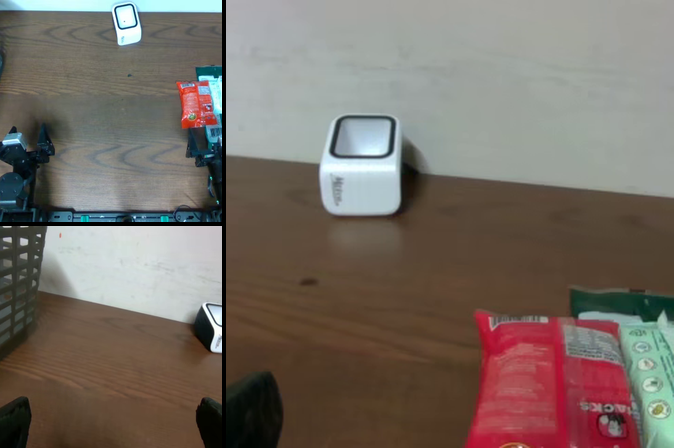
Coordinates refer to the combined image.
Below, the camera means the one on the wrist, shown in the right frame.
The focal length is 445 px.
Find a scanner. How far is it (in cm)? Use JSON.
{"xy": [360, 163], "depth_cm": 48.2}
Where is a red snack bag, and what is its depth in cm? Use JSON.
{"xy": [558, 402], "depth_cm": 25.4}
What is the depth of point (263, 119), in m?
0.623
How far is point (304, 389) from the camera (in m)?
0.300
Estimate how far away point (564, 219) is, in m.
0.531
